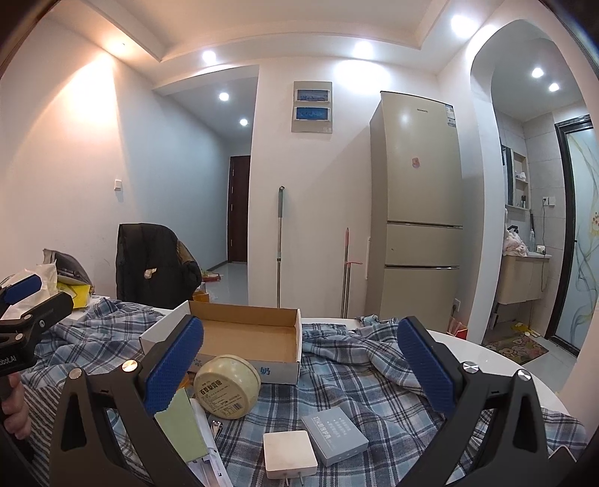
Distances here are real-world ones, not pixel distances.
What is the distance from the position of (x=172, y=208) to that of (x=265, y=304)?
1.791m

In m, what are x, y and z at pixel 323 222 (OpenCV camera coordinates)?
(0.189, -0.208, 1.701)

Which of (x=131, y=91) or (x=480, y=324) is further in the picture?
(x=131, y=91)

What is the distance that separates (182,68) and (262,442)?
2654 millimetres

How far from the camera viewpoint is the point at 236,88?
6.824 feet

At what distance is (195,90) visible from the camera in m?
2.012

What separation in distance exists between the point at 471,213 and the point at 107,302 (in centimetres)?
198.7

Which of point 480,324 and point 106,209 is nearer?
point 480,324

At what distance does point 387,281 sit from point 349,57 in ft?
6.301

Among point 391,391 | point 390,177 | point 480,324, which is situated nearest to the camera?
point 391,391

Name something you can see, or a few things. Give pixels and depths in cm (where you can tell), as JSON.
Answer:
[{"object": "round cream tin", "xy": [227, 386], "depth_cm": 19.6}, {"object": "grey box", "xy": [334, 435], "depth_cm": 17.1}, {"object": "white charger", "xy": [289, 454]}]

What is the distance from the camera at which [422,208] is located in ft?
3.791

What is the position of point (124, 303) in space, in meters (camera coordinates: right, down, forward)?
(-0.443, 0.135, 0.453)

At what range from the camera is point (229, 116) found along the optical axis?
2892mm

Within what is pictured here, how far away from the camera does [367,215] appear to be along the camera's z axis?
1.663m

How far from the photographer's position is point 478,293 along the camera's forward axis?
1.246 m

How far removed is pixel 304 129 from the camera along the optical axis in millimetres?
1626

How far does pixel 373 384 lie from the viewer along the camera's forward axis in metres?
0.272
